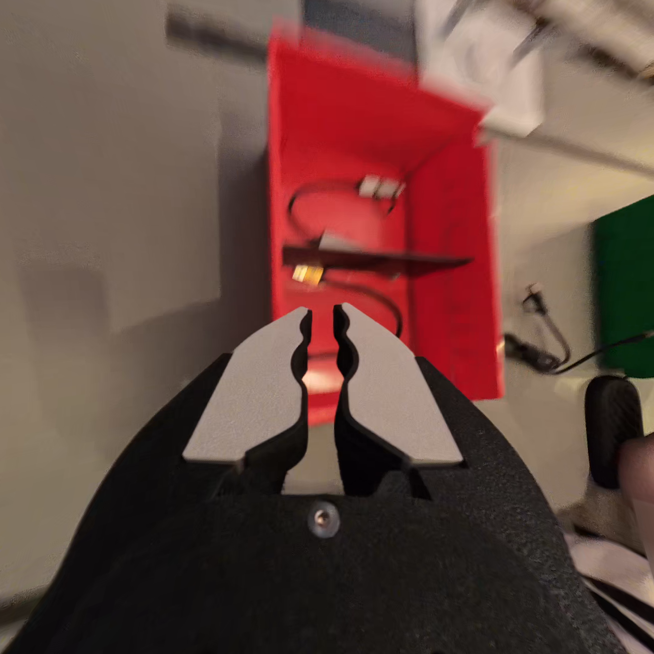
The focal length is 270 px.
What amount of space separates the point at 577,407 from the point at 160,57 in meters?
0.718

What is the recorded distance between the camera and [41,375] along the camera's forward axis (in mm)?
223

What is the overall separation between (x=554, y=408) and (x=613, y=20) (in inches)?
18.55

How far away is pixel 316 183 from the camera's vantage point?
310 millimetres

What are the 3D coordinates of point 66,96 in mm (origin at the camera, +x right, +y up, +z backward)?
(-223, 197, -235)

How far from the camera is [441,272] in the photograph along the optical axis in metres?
0.316

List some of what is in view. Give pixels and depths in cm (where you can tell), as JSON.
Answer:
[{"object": "green bin", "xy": [626, 283], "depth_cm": 43.7}, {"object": "red bin", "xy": [453, 247], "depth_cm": 30.4}, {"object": "gold plug", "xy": [308, 275], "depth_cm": 29.9}, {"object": "loose black cable", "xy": [542, 360]}, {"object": "dark divider", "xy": [371, 260], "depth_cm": 26.9}]

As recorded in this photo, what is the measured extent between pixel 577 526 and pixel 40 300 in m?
0.800

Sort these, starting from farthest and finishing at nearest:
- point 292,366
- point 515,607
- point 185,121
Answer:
1. point 185,121
2. point 292,366
3. point 515,607

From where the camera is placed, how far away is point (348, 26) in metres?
0.332

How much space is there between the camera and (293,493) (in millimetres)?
286

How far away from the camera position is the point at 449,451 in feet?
0.214

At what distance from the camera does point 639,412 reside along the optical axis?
1.573 feet

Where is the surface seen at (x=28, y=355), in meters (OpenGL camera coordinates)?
(-0.240, -0.023, -0.220)

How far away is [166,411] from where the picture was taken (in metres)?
0.073

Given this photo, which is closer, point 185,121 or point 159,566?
point 159,566

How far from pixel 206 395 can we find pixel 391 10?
0.523 m

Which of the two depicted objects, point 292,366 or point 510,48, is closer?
point 292,366
